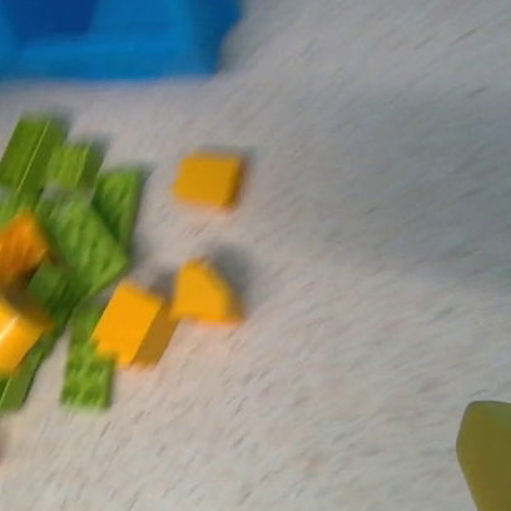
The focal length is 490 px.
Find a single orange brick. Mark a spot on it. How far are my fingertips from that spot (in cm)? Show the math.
Where the fingertips would meet: at (214, 426), depth ≈ 9.3 cm
Single orange brick: at (207, 177), depth ≈ 30.7 cm
Forward = object depth - fingertip depth = 30.7 - 9.3 = 21.4 cm
Right of the fingertips ≈ -0.1 cm
Down from the fingertips ≈ -7.6 cm
Total distance = √(forward² + right² + down²) = √(21.4² + (-0.1)² + (-7.6)²) = 22.7 cm
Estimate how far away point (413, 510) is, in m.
0.228
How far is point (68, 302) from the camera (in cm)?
31.7
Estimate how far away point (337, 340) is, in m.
0.264
